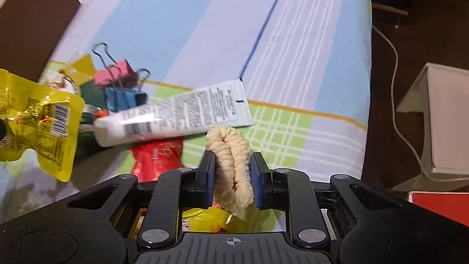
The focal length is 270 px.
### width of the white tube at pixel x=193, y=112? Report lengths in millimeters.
Approx. 34 mm

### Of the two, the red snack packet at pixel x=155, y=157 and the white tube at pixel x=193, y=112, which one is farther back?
The white tube

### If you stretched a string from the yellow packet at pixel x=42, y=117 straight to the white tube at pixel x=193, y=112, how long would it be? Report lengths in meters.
Approx. 0.128 m

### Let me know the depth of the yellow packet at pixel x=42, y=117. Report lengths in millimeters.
Approx. 174 mm

